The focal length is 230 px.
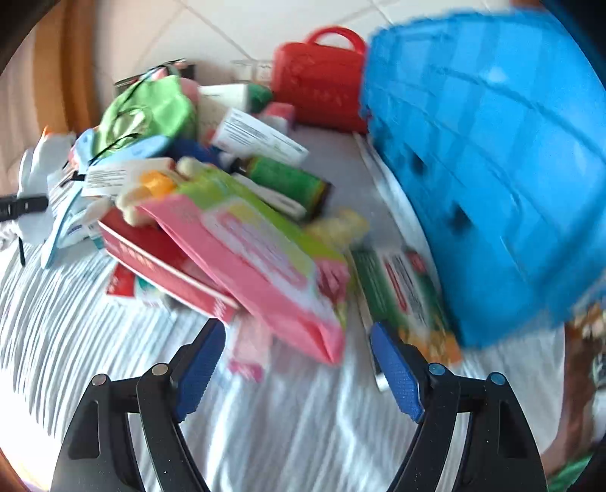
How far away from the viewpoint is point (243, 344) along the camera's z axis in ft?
0.525

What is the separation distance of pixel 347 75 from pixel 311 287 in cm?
51.8

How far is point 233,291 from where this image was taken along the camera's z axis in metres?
0.124

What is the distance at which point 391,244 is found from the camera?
272mm

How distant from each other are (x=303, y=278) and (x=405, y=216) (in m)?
0.213

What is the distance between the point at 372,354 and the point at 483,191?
15.6 centimetres

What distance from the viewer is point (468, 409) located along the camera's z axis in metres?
0.054

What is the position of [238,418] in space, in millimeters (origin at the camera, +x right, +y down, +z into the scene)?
(-44, 116, 137)

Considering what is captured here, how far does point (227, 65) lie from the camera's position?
1.687 feet

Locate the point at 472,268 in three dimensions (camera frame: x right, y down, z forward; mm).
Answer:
(160, 9, 173)

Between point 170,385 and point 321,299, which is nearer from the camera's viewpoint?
point 170,385

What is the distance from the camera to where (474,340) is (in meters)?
0.160

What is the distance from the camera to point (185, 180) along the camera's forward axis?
0.181 meters

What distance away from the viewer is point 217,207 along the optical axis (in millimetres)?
152

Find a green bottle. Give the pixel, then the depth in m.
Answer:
[288, 178], 0.248 m

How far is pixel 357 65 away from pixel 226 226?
51.8 centimetres

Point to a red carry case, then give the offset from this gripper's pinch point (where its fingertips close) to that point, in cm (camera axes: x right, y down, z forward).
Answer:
(322, 91), offset (5.5, -43.1, 31.9)

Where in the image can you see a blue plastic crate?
(492, 170)

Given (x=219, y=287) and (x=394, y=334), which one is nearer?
(x=394, y=334)

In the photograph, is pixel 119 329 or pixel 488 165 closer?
pixel 488 165
